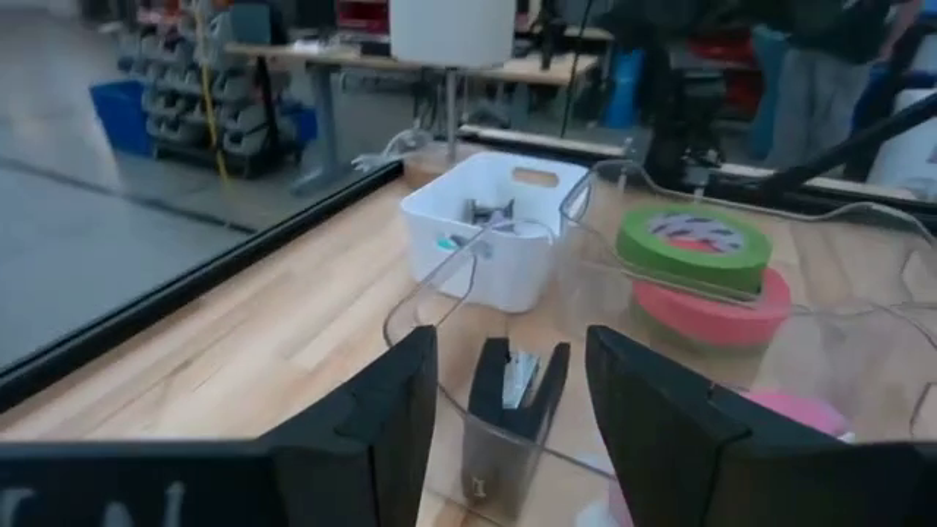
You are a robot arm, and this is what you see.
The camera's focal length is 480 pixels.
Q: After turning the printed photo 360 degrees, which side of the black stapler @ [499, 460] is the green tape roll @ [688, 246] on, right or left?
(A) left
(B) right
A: B
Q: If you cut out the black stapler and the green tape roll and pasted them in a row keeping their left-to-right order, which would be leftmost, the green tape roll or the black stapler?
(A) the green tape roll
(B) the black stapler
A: B
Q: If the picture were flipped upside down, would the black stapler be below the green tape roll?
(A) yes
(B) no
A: B
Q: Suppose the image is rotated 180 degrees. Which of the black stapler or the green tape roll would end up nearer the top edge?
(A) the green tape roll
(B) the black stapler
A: B
